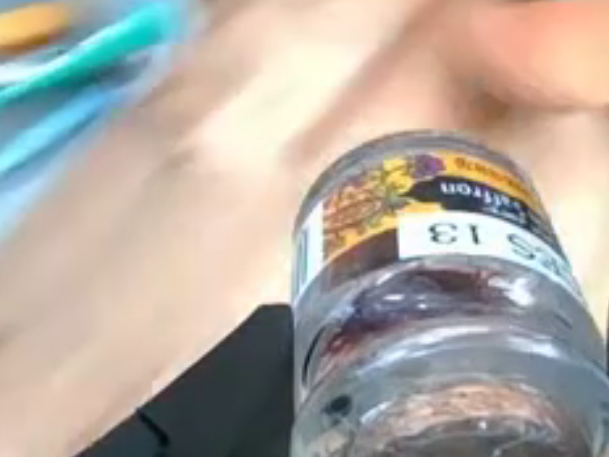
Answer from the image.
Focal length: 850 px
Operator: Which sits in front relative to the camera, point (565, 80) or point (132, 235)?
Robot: point (132, 235)
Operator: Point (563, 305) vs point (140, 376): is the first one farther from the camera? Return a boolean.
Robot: false
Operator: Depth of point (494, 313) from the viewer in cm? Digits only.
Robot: 9.2
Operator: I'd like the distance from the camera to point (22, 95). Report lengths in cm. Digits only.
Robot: 43.2
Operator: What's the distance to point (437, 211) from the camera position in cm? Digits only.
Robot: 10.7
